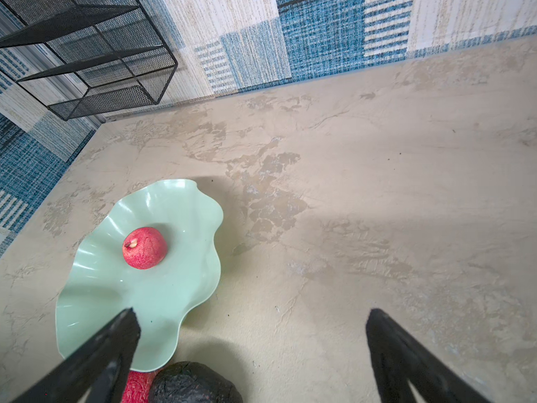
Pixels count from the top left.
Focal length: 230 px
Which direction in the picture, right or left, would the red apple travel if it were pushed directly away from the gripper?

Left.

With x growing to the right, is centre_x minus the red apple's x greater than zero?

Yes.

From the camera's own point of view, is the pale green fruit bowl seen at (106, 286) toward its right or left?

Left.

